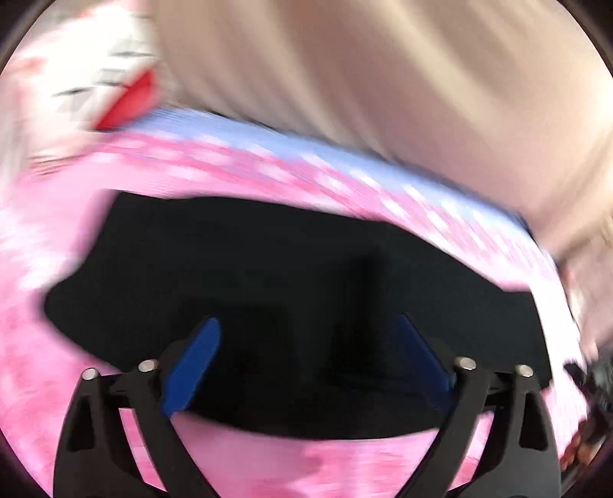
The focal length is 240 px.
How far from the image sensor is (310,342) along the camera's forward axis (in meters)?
0.18

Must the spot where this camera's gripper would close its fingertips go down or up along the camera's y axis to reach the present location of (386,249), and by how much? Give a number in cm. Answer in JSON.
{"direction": "up", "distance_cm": 3.5}

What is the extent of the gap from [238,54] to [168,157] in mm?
222

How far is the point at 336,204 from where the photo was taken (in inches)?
13.10

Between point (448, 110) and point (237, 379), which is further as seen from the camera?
point (448, 110)

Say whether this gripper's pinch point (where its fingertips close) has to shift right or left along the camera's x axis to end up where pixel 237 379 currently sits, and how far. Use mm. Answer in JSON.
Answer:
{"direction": "left", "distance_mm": 49}

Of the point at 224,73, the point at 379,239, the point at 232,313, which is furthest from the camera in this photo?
the point at 224,73

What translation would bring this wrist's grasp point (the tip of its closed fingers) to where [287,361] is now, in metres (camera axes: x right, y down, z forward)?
(-0.014, 0.050, 0.036)

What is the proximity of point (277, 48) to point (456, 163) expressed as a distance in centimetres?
38.7

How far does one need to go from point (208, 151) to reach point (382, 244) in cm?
31.7

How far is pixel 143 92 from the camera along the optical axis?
32.6 centimetres

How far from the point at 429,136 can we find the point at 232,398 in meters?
0.45

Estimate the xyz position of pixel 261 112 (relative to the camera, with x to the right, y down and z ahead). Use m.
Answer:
(-0.088, -0.274, 0.410)

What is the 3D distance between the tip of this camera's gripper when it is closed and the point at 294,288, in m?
0.08

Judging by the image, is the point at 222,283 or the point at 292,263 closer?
the point at 222,283

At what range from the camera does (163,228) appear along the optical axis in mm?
216

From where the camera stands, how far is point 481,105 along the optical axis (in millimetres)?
246

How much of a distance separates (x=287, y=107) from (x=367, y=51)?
7.59 inches

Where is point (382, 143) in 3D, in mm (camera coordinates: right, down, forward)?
(148, -204, 405)

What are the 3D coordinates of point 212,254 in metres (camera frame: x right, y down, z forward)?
(-0.088, 0.004, 0.212)

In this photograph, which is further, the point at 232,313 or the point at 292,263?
the point at 292,263

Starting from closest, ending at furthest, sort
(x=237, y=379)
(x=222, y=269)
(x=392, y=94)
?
(x=237, y=379) < (x=222, y=269) < (x=392, y=94)

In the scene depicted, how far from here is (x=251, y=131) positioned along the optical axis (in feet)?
1.43

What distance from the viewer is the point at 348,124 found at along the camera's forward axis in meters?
0.39

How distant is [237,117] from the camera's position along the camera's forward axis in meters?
0.43

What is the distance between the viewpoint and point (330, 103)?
1.178 feet

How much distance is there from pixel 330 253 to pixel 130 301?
7.86 inches
